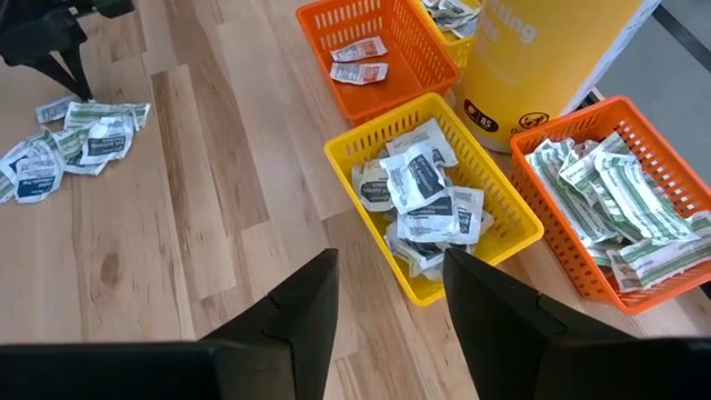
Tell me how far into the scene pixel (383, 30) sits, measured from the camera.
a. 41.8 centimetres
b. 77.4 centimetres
a.
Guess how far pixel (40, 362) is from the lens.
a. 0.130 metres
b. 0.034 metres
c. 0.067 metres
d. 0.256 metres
b.
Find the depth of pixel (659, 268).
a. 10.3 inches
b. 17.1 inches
a.
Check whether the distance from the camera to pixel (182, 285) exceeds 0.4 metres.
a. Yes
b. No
b.
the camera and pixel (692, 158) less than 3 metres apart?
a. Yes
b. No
a.
